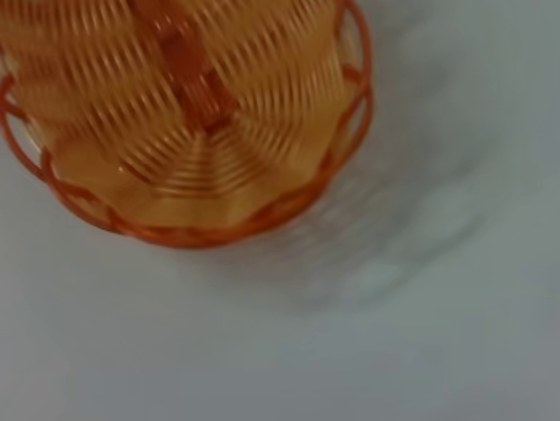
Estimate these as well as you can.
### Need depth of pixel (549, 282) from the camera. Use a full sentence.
From where the picture was taken, pixel (549, 282) is about 12.0 inches away.

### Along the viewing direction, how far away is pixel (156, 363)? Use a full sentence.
Relative to the camera, pixel (156, 363) sits at a depth of 12.2 inches.

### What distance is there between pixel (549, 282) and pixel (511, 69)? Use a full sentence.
The straight-line distance between pixel (549, 282) and pixel (511, 69) is 3.0 inches.

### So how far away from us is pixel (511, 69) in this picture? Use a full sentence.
The camera sees pixel (511, 69) at a depth of 13.0 inches.

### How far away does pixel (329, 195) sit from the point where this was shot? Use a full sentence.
The camera is separated from pixel (329, 195) by 12.7 inches.

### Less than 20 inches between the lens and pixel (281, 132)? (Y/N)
Y.

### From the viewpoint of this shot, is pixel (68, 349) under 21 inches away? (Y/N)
Y.

